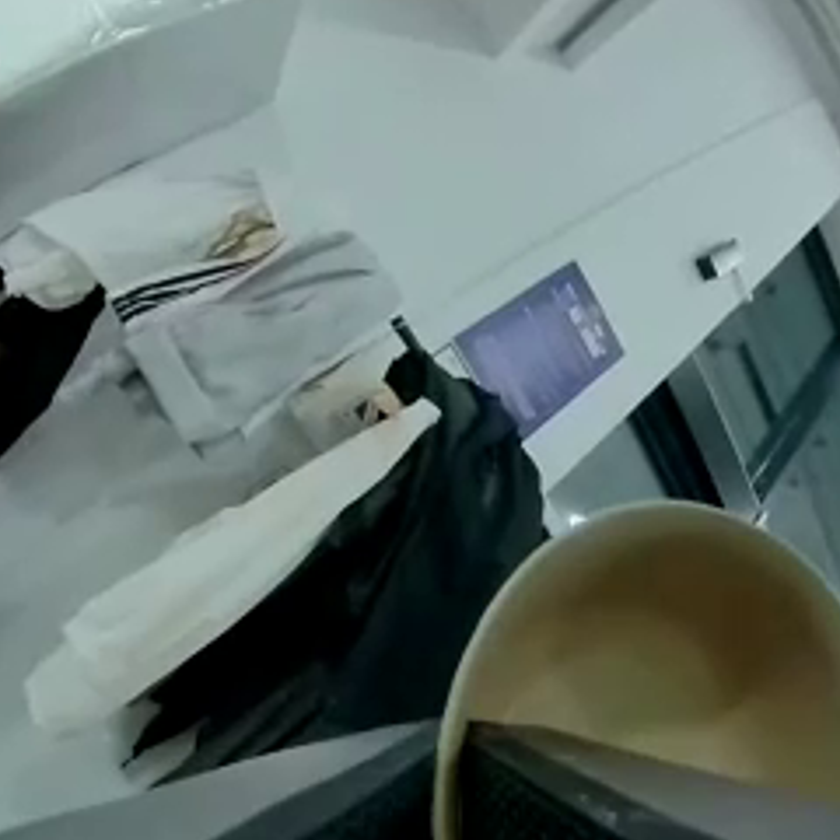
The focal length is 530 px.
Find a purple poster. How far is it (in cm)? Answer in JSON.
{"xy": [540, 344], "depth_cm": 127.9}
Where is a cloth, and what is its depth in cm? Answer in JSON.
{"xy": [218, 568], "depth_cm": 58.7}
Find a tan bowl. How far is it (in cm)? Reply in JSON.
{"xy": [670, 631], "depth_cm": 13.4}
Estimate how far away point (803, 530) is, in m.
2.637
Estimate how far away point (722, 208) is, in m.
1.684
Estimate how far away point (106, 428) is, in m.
0.870
